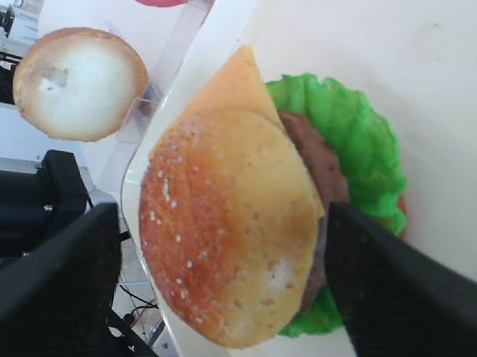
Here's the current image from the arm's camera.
From the wrist cam's point of view, where is the ruffled bright green lettuce leaf at (362, 138) relative to the gripper's aim, horizontally and vertically? A rough figure will do. Answer: right 56 mm / up 12 mm
Along the gripper's forward direction, how far do the fingertips have left to the ruffled bright green lettuce leaf at (362, 138)? A rough figure will do. Answer: approximately 45 mm
